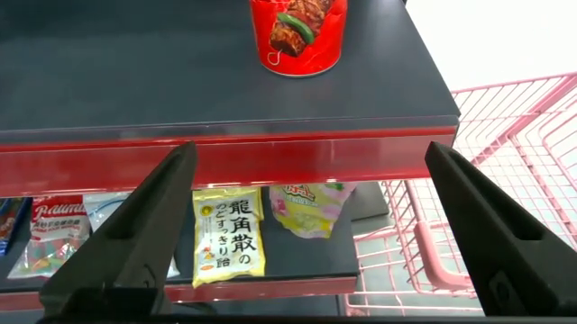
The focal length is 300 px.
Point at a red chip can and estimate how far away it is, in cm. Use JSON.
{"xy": [299, 25], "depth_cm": 19.8}
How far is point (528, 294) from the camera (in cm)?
6.8
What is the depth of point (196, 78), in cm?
23.0
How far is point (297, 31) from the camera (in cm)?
20.1
